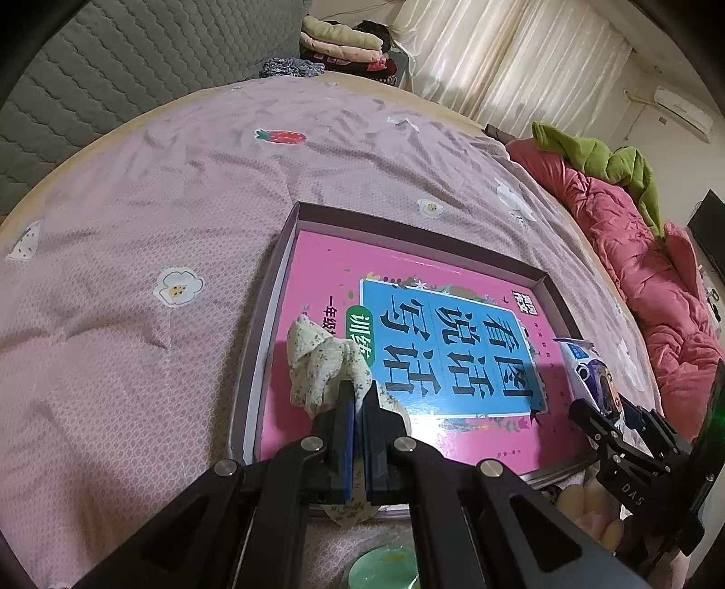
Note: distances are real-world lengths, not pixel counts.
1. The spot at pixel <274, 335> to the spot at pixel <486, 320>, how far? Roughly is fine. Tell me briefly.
Close to 18 cm.
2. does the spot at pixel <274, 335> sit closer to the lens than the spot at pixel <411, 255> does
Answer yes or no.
Yes
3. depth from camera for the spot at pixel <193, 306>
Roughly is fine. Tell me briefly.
Somewhere near 16 cm.
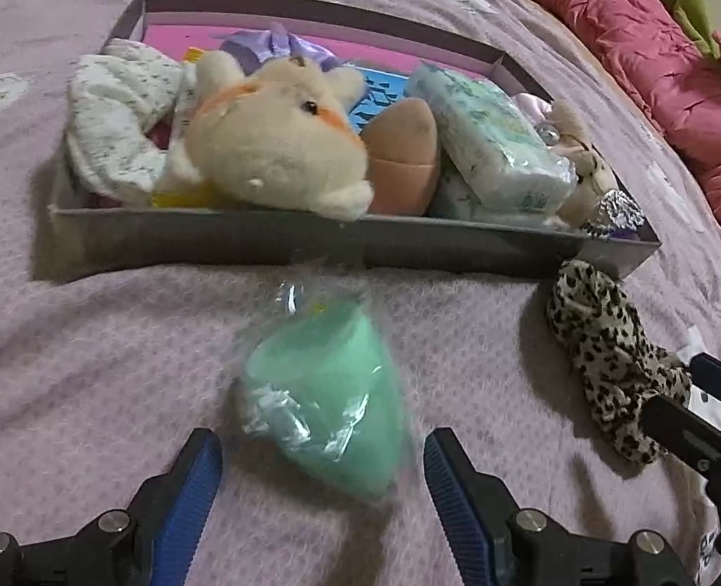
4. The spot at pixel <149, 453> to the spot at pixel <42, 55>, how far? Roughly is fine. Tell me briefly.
Close to 24 cm.
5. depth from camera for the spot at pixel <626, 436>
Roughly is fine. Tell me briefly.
Somewhere near 16 cm.
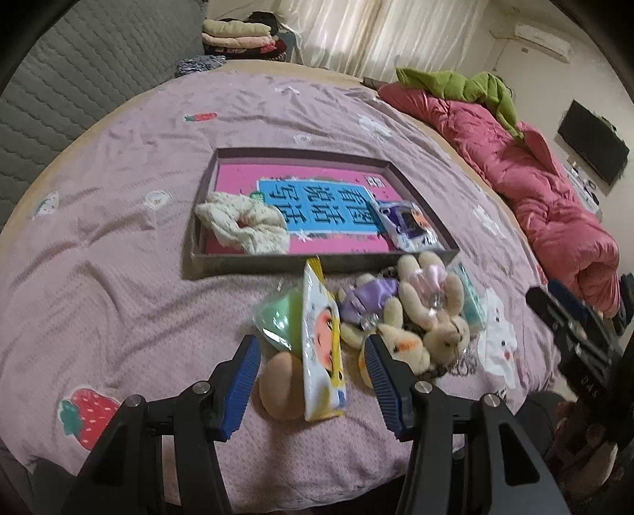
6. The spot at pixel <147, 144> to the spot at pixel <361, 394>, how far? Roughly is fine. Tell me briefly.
Close to 49 cm.
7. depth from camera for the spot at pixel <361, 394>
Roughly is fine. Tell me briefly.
Somewhere near 18 cm.
